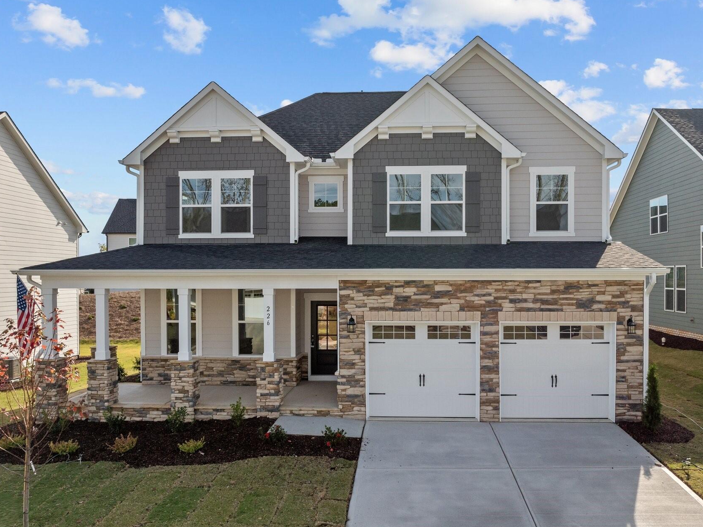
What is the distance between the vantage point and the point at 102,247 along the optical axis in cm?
4851

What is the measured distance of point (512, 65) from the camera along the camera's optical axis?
40.5 feet

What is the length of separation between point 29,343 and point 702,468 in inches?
395

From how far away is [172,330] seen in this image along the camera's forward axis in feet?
41.3

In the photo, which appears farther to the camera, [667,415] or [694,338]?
[694,338]

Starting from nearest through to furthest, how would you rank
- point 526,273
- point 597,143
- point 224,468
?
point 224,468 → point 526,273 → point 597,143

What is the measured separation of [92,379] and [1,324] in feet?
26.4

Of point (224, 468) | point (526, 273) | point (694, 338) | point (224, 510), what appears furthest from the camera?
point (694, 338)

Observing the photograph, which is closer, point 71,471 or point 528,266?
point 71,471

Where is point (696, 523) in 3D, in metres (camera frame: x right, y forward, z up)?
(4.47, 5.95, -3.37)

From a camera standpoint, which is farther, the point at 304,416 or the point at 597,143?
the point at 597,143

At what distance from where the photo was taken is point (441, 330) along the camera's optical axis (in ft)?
34.0

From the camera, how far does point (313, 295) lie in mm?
12858

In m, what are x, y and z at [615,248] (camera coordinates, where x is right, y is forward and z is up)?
(6.45, 11.56, 0.37)

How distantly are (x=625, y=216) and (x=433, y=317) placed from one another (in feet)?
51.5

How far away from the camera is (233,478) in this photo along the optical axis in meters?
7.52

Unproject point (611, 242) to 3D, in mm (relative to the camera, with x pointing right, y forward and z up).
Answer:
(6696, 12219, 529)

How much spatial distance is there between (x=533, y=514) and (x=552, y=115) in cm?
988

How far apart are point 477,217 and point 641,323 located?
4294mm

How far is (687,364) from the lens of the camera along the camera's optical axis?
14609 mm

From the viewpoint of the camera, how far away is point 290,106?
51.6 ft

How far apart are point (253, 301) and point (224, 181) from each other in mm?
3253

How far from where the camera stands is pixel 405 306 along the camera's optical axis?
33.6ft
